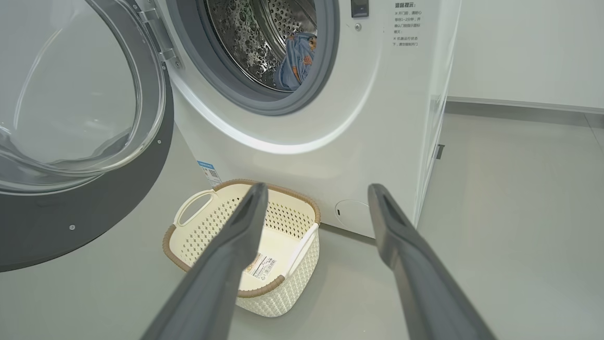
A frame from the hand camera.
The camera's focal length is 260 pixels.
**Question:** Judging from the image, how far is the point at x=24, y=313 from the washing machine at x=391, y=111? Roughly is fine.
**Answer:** 0.92 metres

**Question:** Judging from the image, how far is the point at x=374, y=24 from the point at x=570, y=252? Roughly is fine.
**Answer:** 0.61 metres

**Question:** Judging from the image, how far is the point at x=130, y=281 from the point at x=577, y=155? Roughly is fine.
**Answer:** 1.27 metres

